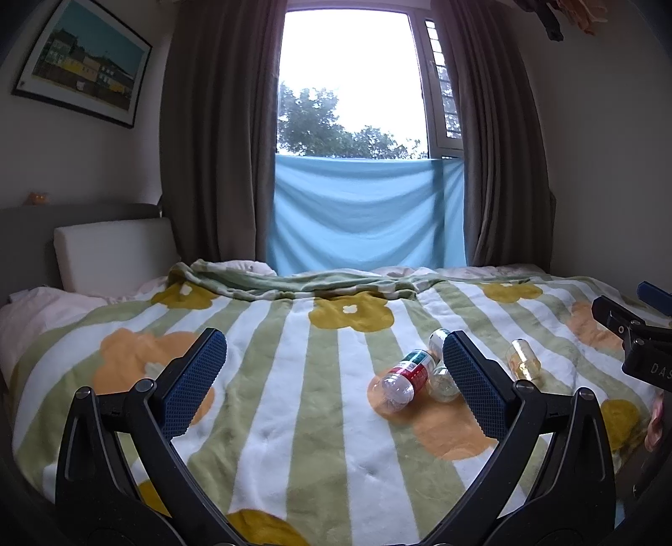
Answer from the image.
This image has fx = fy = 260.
The estimated depth of the spot at pixel (275, 88) from the camera is 41.6 in.
The estimated depth of the cup at pixel (523, 360) from the camera is 14.7 in.
The estimated depth of the spot at pixel (145, 177) from the camera is 39.8 in.
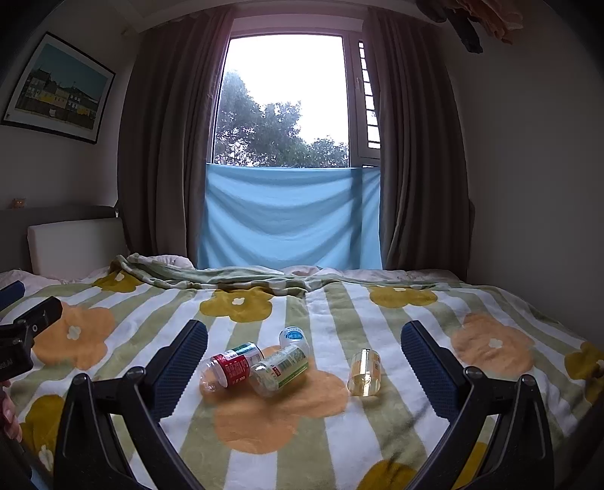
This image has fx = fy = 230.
The estimated depth of the blue-labelled bottle at pixel (292, 337) from the camera is 19.6 in.
The estimated depth of the spot at pixel (386, 292) from the camera is 31.3 in.
The estimated depth of the striped flower blanket at pixel (340, 433) from the camera is 11.3 in.
